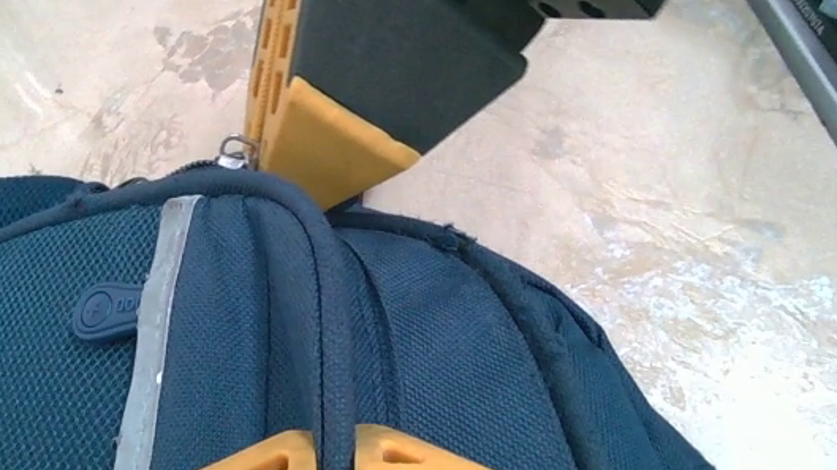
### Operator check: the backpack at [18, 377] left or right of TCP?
Left

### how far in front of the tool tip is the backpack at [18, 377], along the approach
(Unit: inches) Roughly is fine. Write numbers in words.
One inch

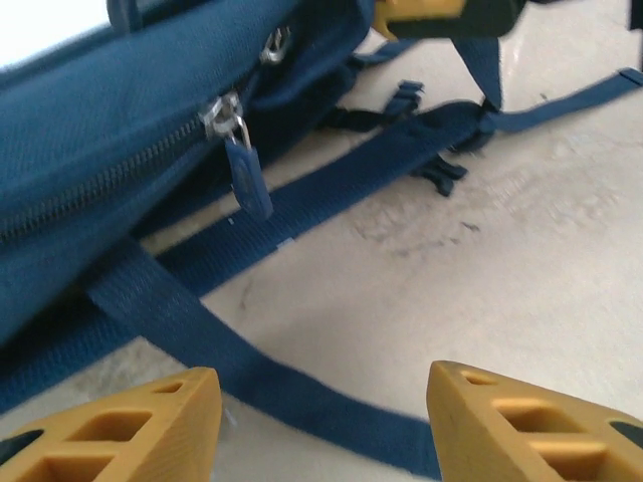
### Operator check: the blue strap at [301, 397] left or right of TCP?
Left

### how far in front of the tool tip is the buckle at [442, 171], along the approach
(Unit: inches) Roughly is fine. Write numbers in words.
Eight inches

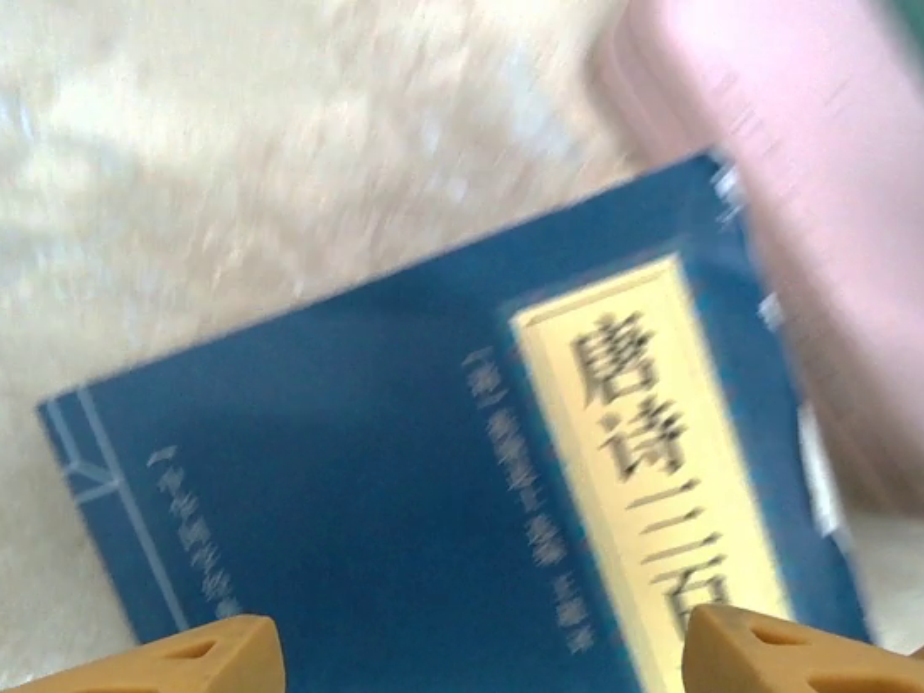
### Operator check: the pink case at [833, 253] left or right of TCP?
Right

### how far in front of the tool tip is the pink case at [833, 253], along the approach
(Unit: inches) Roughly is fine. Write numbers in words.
Three inches

